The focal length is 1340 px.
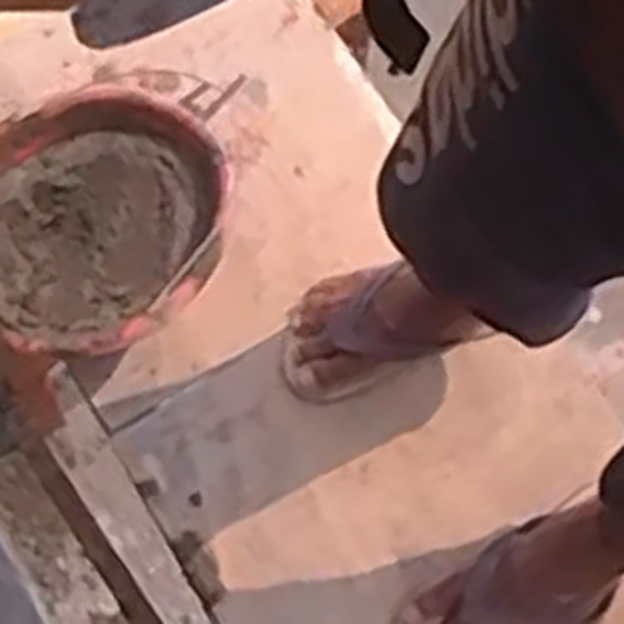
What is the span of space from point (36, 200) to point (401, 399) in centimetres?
37.6

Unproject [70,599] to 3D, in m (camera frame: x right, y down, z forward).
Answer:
(-0.421, 0.500, 2.335)

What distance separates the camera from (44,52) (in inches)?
52.14

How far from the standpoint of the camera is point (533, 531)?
1.160m

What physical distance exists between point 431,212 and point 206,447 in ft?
1.657

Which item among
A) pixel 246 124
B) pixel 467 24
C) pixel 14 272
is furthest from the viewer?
pixel 246 124

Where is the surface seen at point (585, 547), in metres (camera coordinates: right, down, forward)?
(0.225, 0.195, 1.154)

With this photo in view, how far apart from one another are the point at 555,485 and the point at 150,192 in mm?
452

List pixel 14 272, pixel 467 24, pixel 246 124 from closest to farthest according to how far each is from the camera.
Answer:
pixel 467 24 < pixel 14 272 < pixel 246 124

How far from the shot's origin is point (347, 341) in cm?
123.0

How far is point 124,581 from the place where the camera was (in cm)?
189.7

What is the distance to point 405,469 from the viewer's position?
1228 millimetres

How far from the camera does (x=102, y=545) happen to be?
1.950 m

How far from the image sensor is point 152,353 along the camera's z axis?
1241 millimetres

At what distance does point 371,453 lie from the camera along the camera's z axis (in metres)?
1.229

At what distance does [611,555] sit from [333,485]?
241 mm

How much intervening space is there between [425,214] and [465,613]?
49.7 cm

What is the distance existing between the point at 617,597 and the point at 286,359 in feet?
1.156

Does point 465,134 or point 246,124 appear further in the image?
point 246,124

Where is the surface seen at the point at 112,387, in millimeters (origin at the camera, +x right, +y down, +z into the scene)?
(-184, 70, 1230)

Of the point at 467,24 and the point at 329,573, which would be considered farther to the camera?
the point at 329,573

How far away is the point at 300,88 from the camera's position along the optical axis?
131.5 centimetres
